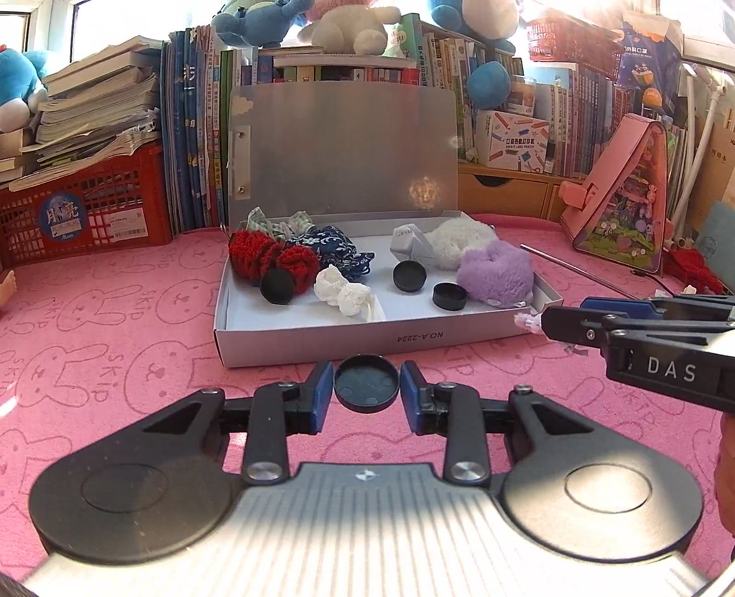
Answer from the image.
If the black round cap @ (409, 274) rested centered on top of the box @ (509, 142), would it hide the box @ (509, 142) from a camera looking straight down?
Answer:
no
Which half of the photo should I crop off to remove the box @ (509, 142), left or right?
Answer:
right
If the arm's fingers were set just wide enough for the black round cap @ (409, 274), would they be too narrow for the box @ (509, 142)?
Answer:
yes
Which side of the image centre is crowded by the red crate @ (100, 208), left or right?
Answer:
left
